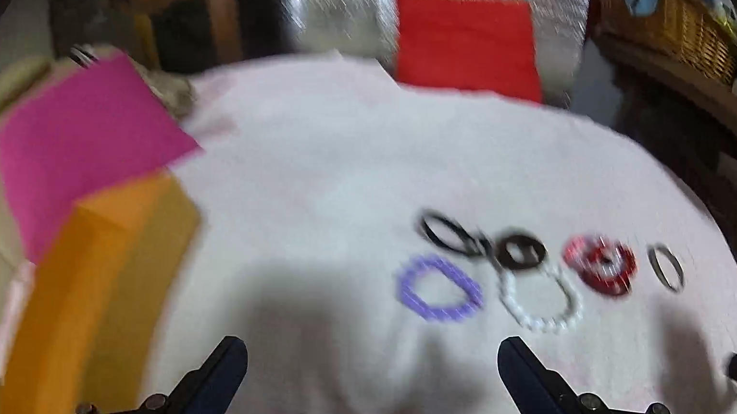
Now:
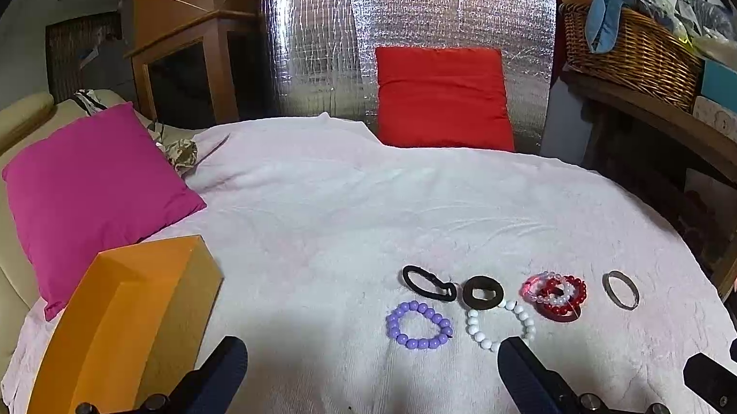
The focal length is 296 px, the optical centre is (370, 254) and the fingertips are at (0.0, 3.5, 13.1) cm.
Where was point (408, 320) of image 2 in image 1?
[426, 280]
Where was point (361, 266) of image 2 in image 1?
[371, 212]
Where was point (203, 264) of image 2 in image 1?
[178, 206]
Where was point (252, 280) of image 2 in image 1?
[236, 225]
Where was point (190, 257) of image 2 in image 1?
[163, 199]
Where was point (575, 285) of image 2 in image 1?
[622, 254]
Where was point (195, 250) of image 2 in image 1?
[170, 192]
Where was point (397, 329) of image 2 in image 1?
[411, 291]
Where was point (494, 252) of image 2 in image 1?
[531, 206]
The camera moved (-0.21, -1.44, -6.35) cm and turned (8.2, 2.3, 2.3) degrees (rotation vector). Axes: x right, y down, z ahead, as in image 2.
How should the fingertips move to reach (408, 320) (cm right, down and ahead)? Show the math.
Match in image 1: (426, 280)
Lens distortion: too large to triangulate
Estimated depth ≈ 27.0 cm
Right of the camera ≈ 3.6 cm
Down from the camera ≈ 6.2 cm
From the fingertips = (right, down, depth) - fingertips = (3.6, 6.2, 27.0) - (0.0, 3.5, 13.1) = (3.6, 2.7, 13.9) cm
Would closing now pinch that exact spot? no
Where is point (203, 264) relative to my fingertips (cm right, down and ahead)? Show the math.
Match in image 1: (178, 206)
Lens distortion: too large to triangulate
Estimated depth ≈ 27.2 cm
Right of the camera ≈ -17.3 cm
Down from the camera ≈ 1.0 cm
From the fingertips = (right, down, depth) - fingertips = (-17.3, 1.0, 27.2) - (0.0, 3.5, 13.1) = (-17.3, -2.5, 14.1) cm
Would closing now pinch that exact spot? no
